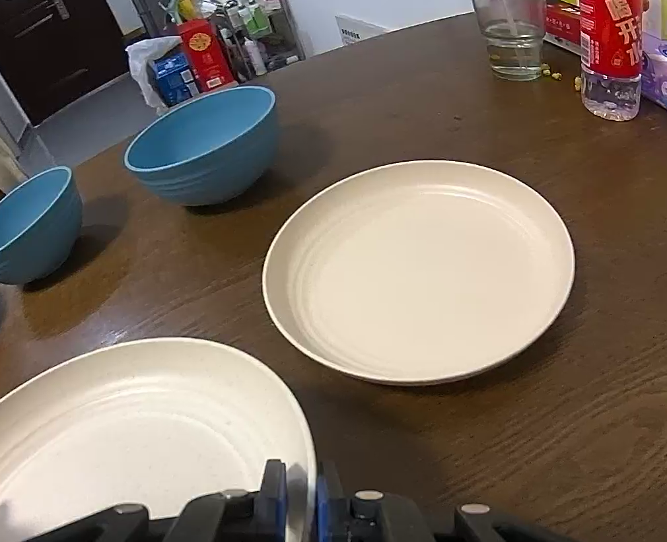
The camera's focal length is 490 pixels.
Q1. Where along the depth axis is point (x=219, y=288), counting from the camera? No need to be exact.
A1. ~36 centimeters.

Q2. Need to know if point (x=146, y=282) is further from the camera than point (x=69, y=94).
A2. No.

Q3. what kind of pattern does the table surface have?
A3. dark brown wood grain

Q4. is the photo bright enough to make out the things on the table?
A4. yes, the indoor lighting is good enough to see the dishes clearly.

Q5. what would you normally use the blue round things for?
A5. holding food like soup or rice

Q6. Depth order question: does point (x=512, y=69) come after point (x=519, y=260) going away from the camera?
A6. Yes.

